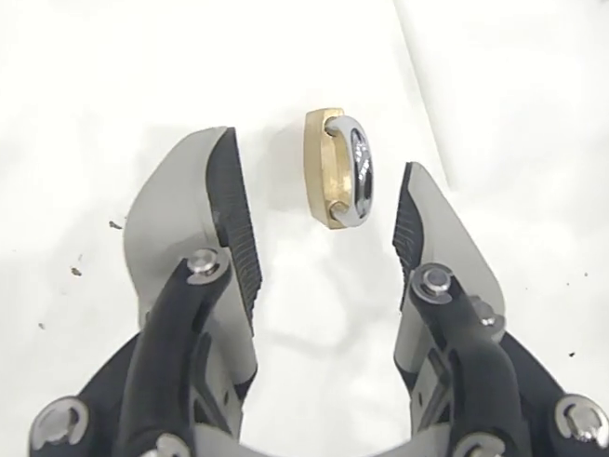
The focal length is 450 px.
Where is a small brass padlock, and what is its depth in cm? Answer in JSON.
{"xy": [323, 175], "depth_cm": 16.1}
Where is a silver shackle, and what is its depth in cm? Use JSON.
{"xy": [363, 175], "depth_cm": 13.6}
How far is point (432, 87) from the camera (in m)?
0.20
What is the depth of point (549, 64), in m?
0.21
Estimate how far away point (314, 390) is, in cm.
20.4
